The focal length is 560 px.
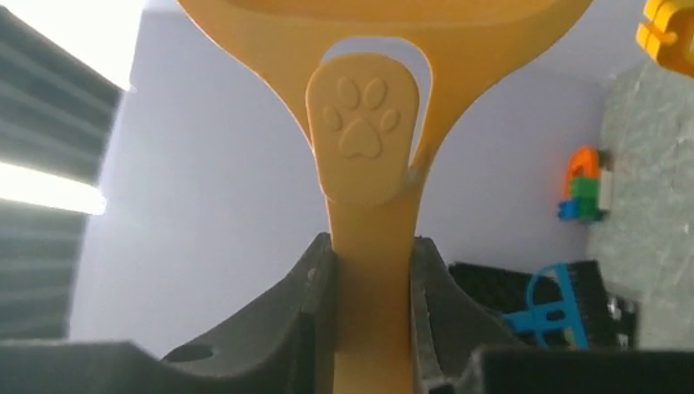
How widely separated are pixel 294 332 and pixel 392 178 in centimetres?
3.8

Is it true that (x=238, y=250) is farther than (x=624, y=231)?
Yes

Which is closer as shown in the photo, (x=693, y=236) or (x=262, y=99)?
(x=693, y=236)

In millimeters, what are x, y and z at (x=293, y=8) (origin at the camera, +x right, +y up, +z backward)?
(-11, 40, -120)

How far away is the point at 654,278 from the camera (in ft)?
2.29

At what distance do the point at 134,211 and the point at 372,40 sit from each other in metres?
1.03

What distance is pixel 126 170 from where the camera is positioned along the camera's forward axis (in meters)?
1.07

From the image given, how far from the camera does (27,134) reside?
9.160 ft

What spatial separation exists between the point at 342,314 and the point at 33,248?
11.525 feet

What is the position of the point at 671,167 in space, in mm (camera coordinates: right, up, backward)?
(424, 38, -693)

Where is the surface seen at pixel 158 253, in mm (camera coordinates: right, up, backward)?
(-336, -100, -1054)

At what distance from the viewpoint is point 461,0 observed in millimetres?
123

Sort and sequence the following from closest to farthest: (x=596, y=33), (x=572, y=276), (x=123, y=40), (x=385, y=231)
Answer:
(x=385, y=231), (x=572, y=276), (x=596, y=33), (x=123, y=40)

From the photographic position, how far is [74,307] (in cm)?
105.4

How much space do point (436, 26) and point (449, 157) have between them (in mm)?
938

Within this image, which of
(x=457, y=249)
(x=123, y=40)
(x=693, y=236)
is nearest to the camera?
(x=693, y=236)

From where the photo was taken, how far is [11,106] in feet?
8.72

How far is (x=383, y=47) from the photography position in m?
0.12

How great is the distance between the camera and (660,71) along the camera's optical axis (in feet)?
2.49

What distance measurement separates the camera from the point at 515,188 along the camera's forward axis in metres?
1.02

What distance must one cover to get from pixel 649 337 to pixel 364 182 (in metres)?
0.72

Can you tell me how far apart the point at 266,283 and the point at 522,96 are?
0.58 meters

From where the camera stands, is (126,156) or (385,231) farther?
(126,156)
